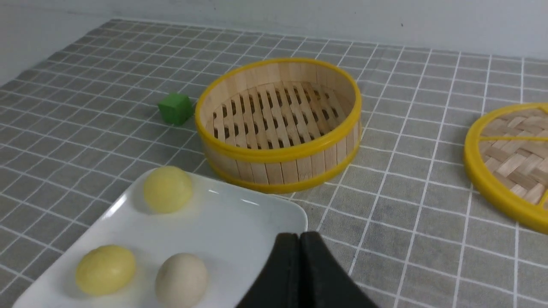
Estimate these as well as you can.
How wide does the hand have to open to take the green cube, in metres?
0.053 metres
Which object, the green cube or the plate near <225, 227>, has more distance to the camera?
the green cube
